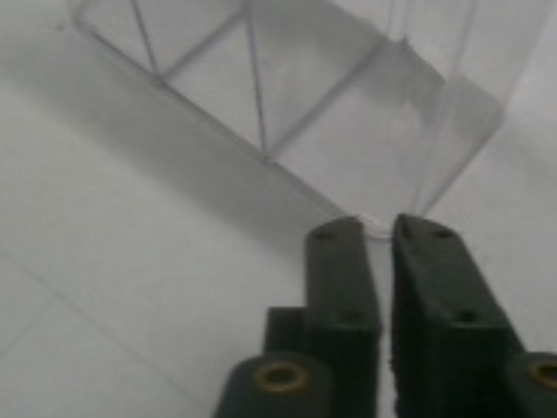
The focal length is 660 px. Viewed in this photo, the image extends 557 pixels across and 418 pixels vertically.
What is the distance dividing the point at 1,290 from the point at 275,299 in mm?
70

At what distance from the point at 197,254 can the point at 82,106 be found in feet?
0.20

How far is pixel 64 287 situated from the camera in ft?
0.56

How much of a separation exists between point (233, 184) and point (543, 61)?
0.10m

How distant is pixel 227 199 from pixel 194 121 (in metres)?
0.03

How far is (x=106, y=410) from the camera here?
0.15 m

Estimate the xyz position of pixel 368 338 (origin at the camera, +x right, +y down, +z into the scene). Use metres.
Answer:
(0.010, 0.015, 0.074)

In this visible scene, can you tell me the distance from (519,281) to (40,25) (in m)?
0.16

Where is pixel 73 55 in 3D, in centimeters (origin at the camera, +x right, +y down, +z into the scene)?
(-6.2, -4.7, 20.5)

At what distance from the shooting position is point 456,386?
0.239ft

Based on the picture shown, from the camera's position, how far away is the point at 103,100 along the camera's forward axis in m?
0.20

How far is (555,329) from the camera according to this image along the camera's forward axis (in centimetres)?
15.7

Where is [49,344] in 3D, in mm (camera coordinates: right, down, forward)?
(-56, 33, 162)

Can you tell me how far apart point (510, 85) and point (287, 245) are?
7.5 cm

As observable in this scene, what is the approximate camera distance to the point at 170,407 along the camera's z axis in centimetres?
15.3

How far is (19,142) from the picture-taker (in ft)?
0.62

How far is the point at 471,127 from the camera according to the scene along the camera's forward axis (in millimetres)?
167

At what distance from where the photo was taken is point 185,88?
0.20 metres
